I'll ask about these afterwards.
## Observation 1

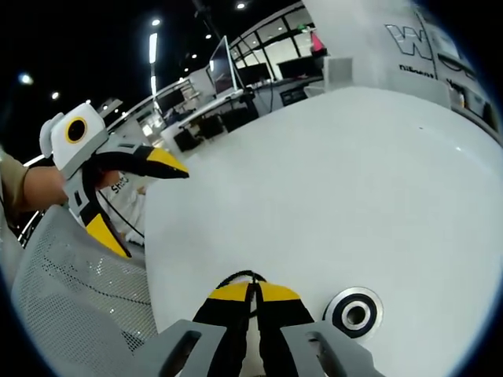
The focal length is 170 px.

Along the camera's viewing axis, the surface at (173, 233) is 0.222 metres out.
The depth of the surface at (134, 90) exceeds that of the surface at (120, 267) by 2.576 metres.
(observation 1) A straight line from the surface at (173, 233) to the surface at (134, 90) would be 4.861 metres long.
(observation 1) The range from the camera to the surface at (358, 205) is 0.153 metres.
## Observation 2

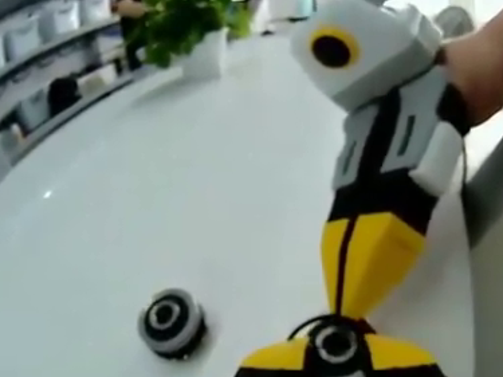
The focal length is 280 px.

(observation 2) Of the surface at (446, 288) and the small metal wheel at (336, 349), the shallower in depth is the small metal wheel at (336, 349).
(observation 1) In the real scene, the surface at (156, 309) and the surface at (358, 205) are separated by 0.254 metres, point to point.
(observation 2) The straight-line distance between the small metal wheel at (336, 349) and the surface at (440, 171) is 0.092 metres.
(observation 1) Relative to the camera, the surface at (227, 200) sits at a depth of 0.237 metres.
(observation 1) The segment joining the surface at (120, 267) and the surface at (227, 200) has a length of 0.204 metres.
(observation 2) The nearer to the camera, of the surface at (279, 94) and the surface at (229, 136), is the surface at (229, 136).
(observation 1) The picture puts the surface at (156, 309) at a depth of 0.134 metres.
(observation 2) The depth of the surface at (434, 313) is 0.124 metres.
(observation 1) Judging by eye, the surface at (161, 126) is 3.736 metres from the camera.
